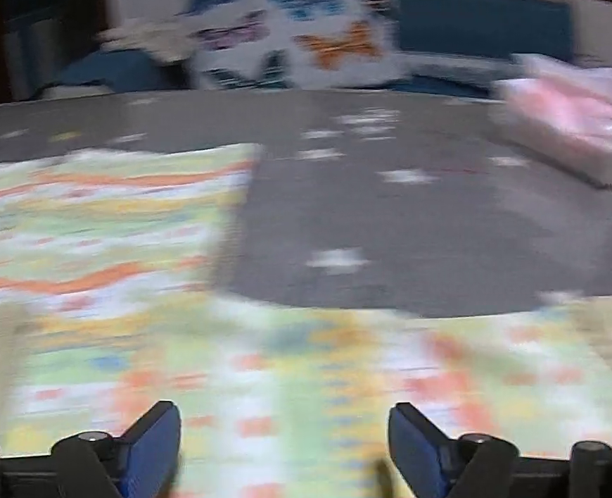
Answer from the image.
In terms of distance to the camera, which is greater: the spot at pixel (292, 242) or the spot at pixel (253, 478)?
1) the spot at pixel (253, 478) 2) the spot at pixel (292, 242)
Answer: 2
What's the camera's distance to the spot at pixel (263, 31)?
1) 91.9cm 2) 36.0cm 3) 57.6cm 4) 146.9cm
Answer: 4
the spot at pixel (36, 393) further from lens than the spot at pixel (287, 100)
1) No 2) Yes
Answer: 1
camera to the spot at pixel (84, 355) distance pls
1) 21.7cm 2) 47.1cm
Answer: 1
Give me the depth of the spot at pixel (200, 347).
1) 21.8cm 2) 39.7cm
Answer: 1
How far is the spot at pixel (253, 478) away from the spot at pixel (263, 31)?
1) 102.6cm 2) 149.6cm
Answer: 2
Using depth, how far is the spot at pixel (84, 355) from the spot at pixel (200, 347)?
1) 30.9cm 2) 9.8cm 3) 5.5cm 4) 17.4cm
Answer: 3
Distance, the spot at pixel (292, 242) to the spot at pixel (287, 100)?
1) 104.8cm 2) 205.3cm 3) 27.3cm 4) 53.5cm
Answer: 3
